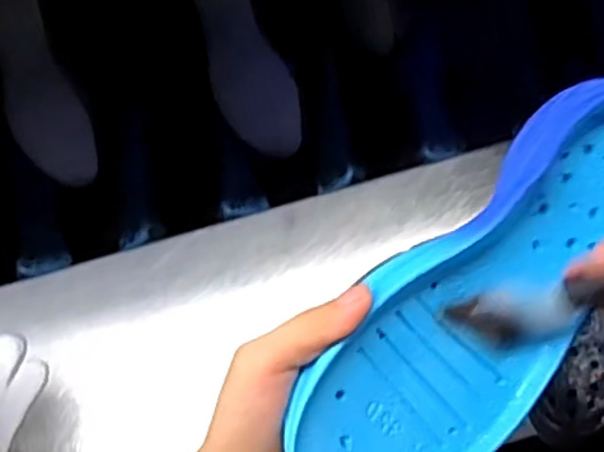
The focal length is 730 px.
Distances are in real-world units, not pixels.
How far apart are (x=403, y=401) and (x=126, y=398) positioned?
0.379m

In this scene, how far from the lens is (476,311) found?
304 millimetres

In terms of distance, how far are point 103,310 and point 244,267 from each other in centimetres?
12.1

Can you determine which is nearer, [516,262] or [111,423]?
[516,262]

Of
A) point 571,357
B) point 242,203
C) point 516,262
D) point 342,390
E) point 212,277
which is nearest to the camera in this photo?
point 342,390

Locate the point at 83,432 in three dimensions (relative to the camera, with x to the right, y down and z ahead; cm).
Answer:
(-17.7, 17.0, 62.9)

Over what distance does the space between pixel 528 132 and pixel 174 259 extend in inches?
14.86

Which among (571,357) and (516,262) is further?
(571,357)

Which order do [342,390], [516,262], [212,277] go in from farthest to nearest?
[212,277] → [516,262] → [342,390]

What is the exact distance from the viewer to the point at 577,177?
0.334 m

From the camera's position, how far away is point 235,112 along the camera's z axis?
0.705 m

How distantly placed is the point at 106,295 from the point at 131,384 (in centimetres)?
7.7

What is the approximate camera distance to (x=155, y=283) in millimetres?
634

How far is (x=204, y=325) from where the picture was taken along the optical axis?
0.612 m

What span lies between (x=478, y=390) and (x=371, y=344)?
0.057 metres

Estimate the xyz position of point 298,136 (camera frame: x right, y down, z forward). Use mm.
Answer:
(-2, -85, 703)

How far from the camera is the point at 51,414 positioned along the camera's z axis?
2.055 ft

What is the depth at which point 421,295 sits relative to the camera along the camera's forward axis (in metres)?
0.309

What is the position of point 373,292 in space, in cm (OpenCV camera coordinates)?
(2.9, 2.7, 29.1)

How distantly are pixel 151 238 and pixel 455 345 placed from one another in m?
0.432

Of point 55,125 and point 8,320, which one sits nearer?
point 8,320

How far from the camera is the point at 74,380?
631mm

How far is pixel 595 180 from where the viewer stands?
338 millimetres
